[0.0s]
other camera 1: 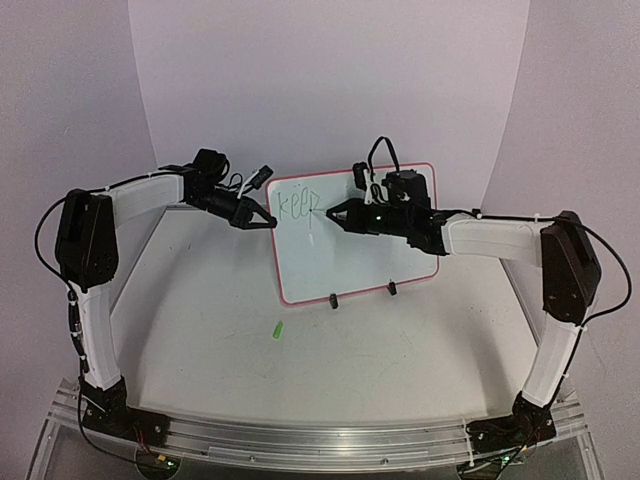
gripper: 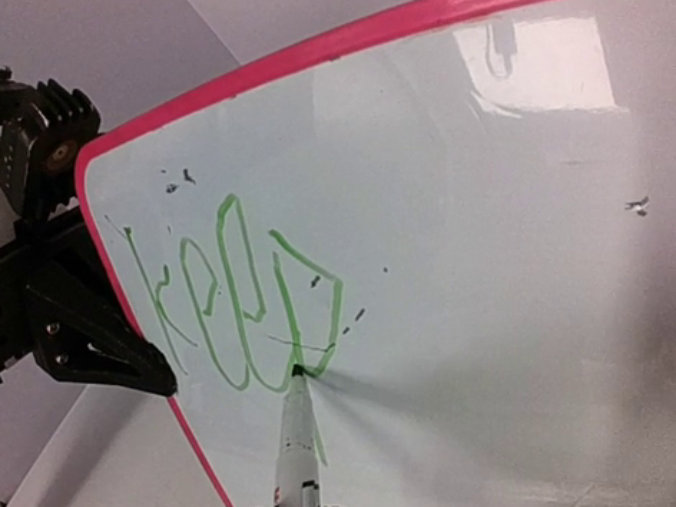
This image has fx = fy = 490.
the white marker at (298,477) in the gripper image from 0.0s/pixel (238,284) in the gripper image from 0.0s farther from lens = pixel (238,284) in the gripper image from 0.0s
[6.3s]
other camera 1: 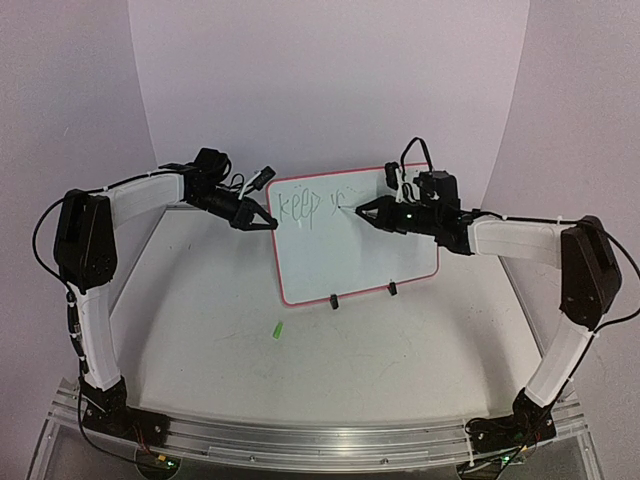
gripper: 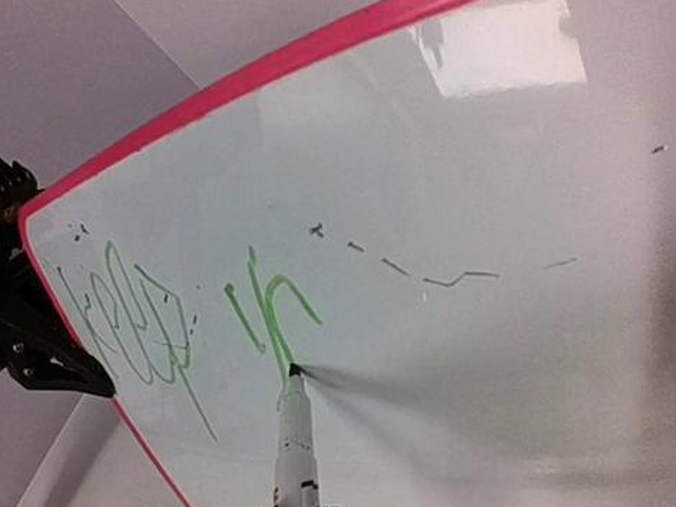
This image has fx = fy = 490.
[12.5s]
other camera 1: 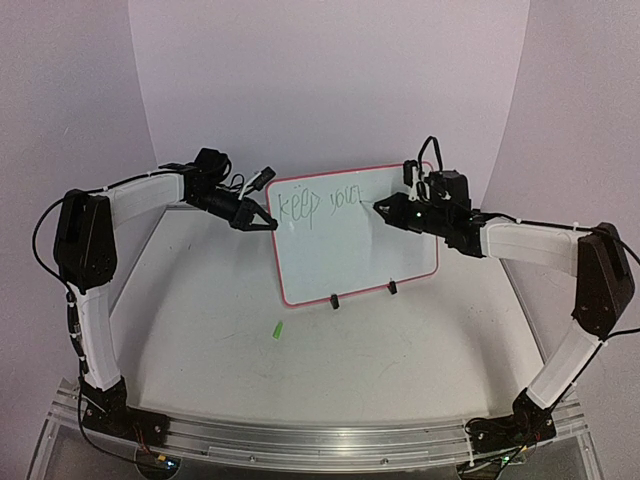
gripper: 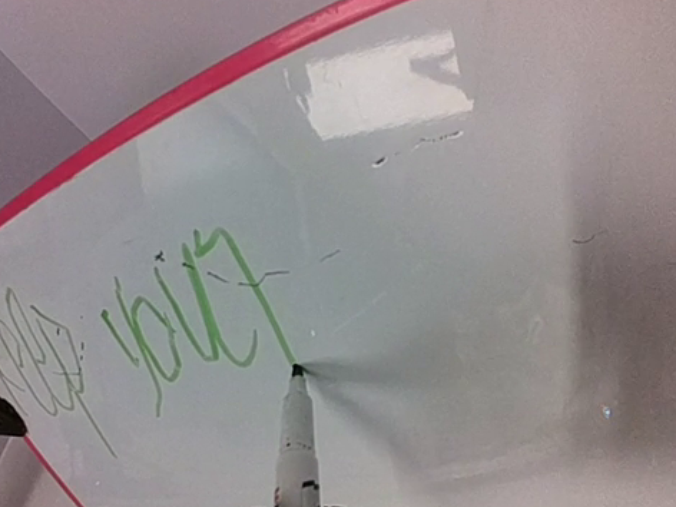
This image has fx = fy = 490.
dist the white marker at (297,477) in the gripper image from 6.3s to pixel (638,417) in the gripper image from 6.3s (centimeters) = 8.3
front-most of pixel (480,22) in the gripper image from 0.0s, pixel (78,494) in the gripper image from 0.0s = pixel (480,22) in the gripper image from 0.0s
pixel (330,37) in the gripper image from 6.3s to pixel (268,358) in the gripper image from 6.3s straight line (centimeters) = 9.7
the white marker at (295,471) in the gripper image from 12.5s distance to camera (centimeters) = 10.4
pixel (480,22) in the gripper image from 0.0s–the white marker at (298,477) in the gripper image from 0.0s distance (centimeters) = 9.9
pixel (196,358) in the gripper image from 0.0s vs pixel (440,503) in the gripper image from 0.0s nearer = pixel (440,503) in the gripper image from 0.0s
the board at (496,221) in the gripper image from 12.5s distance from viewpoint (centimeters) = 10.8
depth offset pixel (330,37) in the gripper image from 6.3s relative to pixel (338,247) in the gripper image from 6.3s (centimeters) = -2.6
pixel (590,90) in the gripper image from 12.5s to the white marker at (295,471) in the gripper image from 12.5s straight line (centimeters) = 10.4
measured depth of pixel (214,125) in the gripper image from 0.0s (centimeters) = 12.2
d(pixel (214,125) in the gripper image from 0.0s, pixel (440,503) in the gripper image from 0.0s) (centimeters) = 13.1
